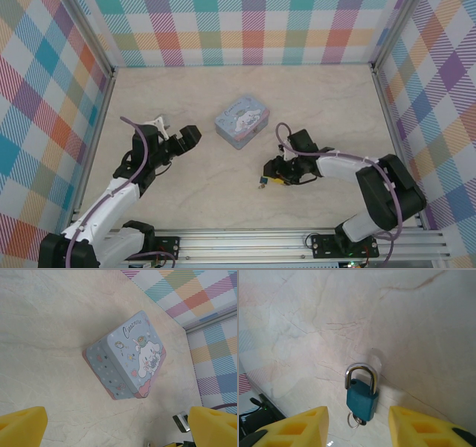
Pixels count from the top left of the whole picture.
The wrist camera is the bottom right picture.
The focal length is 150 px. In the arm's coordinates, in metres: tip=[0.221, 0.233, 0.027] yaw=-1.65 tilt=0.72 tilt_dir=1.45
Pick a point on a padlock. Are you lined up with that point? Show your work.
Padlock: at (362, 399)
Going straight down, the gripper lands at: (366, 406)
Offset right in the picture ≈ -0.004 m
Offset up in the picture ≈ 0.004 m
Picture right, in the arm's axes = (cos(yaw), sin(yaw)) = (cos(-1.65), sin(-1.65)) = (-0.079, -0.997)
Picture up, in the arm's axes = (-sin(yaw), cos(yaw)) = (0.997, -0.079)
Move = offset right × picture right + offset up × picture up = -0.004 × (-0.079, -0.997) + 0.004 × (0.997, -0.079) = (0.004, 0.004) m
New position = tip + move = (0.221, 0.233) + (0.004, 0.004) = (0.225, 0.237) m
Distance to move = √(0.004² + 0.004²) = 0.006 m
Lined up (within 0.02 m)? 0.006 < 0.02, so yes
